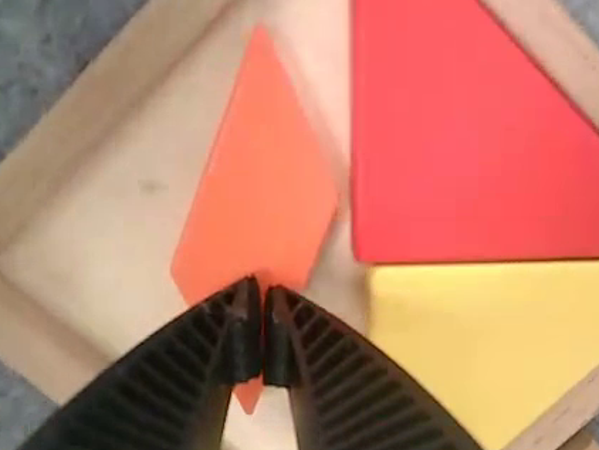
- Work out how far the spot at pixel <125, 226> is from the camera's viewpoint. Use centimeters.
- 12.6 cm
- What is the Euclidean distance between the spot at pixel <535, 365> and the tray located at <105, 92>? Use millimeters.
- 99 mm
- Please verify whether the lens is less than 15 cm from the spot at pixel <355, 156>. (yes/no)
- Yes
